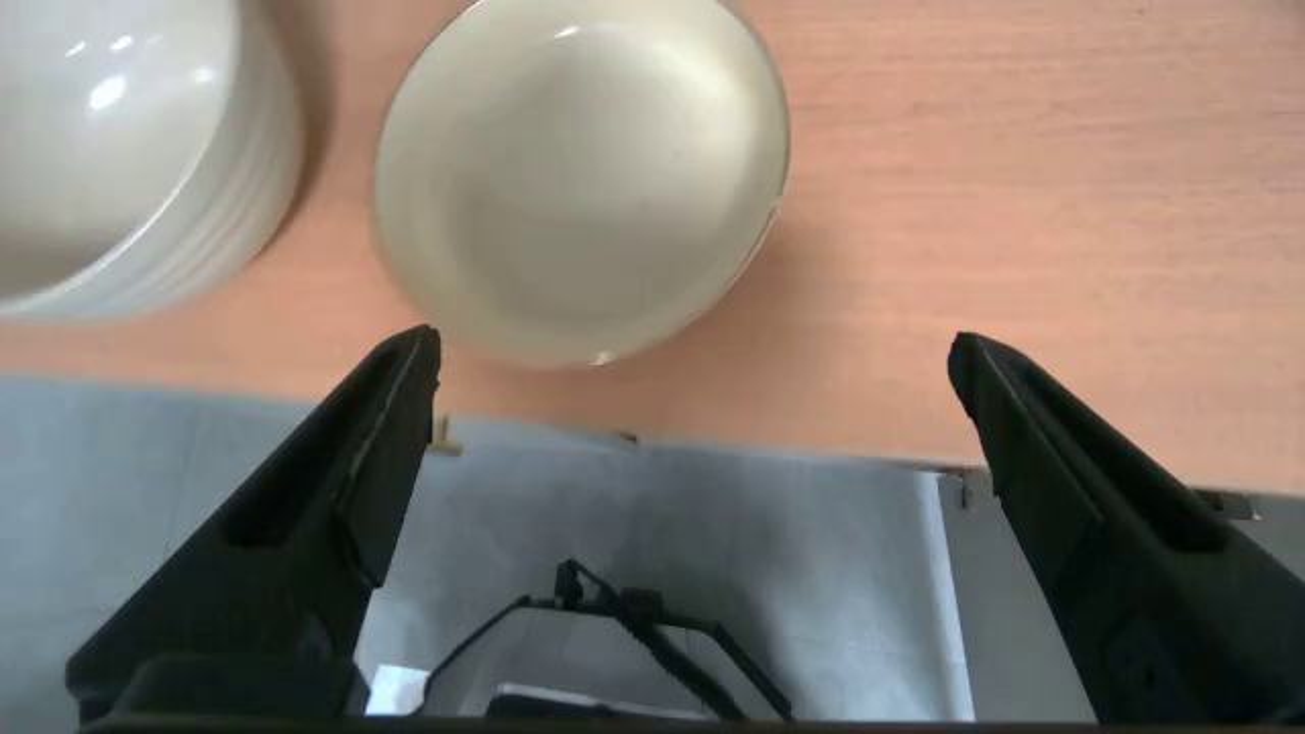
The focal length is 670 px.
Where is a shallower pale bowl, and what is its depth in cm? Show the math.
Pixel: (582, 164)
Edges: (376, 183), (784, 183)
Span in pixels = 784 - 376 = 408 px
Real span: about 14.6 cm
Depth = focal length * real span / span in pixels = 670 * 14.6 / 408 = 24.0 cm
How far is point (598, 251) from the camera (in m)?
0.245
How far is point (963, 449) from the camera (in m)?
0.203
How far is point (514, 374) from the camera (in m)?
0.236
